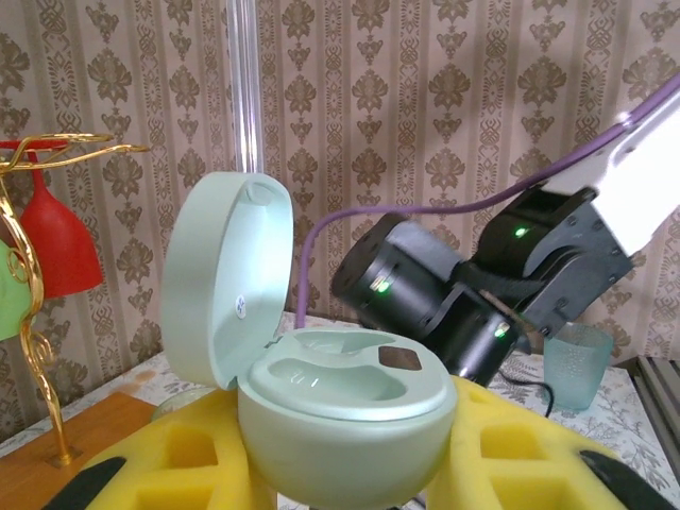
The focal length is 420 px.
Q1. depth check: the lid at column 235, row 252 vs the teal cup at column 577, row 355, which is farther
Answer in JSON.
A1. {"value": "teal cup"}

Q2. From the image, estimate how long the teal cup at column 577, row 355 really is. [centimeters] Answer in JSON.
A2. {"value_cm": 11.2}

